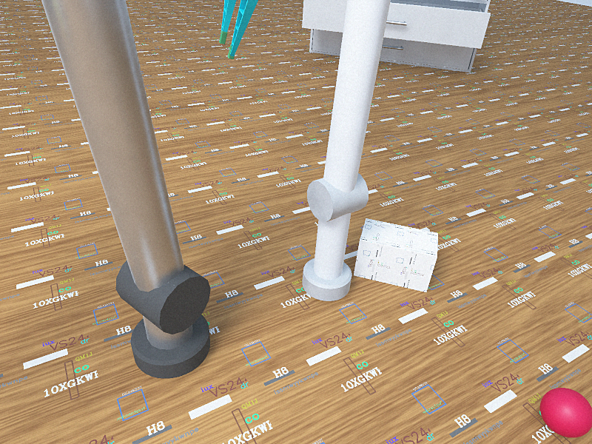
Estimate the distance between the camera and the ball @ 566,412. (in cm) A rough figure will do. 52cm.
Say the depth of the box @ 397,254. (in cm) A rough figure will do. 72cm or so.
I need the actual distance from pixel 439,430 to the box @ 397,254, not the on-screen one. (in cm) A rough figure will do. approx 27cm
